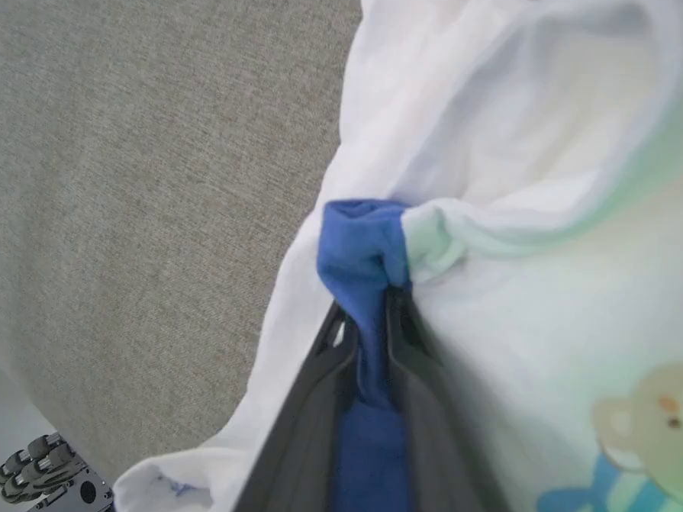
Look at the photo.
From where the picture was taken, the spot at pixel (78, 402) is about 17.6 cm away.
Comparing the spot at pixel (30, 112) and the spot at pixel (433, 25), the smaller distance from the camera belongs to the spot at pixel (433, 25).
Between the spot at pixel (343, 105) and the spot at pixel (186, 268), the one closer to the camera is the spot at pixel (343, 105).
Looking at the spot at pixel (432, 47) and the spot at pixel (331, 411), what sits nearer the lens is the spot at pixel (331, 411).
